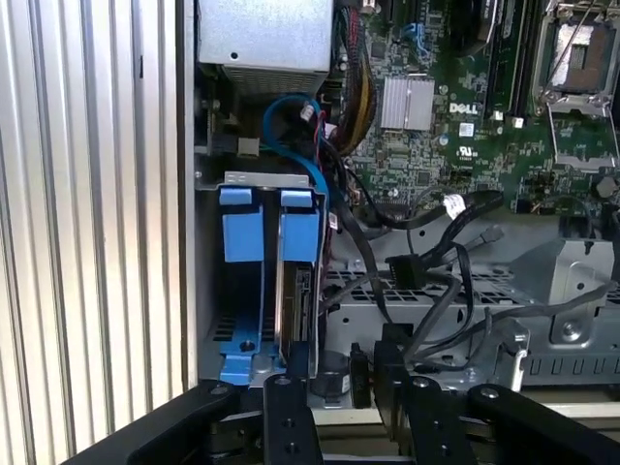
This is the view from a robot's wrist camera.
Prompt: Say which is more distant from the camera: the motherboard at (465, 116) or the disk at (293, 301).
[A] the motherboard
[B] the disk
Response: A

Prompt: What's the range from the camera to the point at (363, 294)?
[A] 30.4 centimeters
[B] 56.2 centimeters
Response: A

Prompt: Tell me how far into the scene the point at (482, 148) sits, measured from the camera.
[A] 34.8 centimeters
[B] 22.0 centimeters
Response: A

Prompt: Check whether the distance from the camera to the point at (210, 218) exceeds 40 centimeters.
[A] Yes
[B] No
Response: B

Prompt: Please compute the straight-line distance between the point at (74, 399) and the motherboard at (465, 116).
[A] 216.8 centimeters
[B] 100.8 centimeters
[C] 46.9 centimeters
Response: C

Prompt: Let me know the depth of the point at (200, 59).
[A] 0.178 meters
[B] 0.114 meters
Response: A

